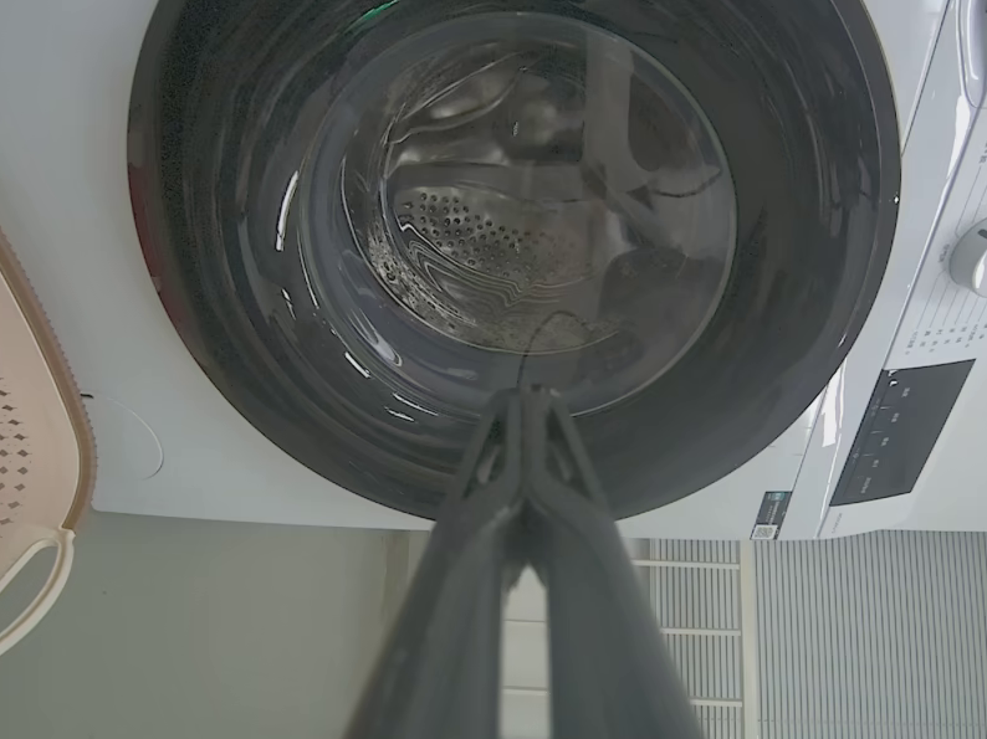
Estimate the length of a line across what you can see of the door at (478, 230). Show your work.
Real size ≈ 49.5 cm
Edge pixels: (138, 230), (890, 230)
Size in pixels = 890 - 138 = 752 px
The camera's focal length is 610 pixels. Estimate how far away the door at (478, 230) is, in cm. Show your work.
Depth = focal length * real size / size in pixels = 610 * 49.5 / 752 = 40.2 cm
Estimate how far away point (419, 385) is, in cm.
52.8
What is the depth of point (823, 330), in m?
0.421
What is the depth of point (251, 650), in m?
1.026
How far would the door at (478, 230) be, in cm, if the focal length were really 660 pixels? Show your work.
Depth = focal length * real size / size in pixels = 660 * 49.5 / 752 = 43.4 cm
